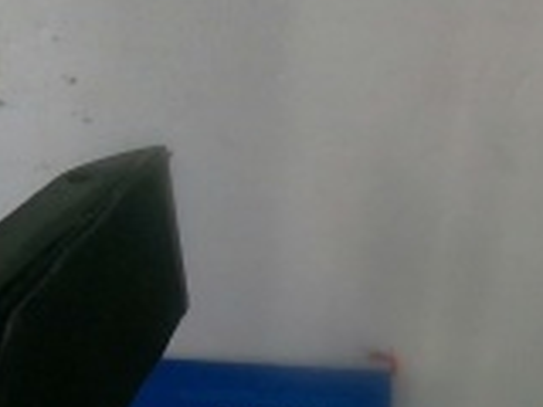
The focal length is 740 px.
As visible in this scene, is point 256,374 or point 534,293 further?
point 256,374

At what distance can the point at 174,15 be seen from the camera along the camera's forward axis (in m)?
0.198

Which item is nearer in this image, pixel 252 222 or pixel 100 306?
pixel 100 306

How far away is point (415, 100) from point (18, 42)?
105 millimetres

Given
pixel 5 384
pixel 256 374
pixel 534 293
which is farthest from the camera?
pixel 256 374

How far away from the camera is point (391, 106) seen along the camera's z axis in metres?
0.198

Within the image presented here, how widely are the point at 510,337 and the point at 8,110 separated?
0.158 m

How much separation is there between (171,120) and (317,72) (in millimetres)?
42

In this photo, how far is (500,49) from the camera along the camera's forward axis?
18.7 cm

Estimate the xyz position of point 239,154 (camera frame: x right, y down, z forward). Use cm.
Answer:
(-0.8, -1.4, 21.2)

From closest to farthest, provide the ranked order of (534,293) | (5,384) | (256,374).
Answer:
(5,384) < (534,293) < (256,374)

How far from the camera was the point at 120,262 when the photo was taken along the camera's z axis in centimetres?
8.3

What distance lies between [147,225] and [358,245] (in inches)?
5.33

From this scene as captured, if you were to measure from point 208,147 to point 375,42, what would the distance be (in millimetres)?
55

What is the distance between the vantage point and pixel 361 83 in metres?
0.197

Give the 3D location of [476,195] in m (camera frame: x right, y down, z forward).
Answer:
(0.059, -0.002, 0.205)

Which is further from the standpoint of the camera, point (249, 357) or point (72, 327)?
point (249, 357)

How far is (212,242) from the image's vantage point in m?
0.225

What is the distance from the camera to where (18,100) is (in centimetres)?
21.6

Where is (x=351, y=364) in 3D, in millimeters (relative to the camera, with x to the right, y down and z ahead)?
(26, 51, 235)

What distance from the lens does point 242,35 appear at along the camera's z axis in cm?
19.7

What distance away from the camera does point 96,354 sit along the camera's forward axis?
0.080 meters
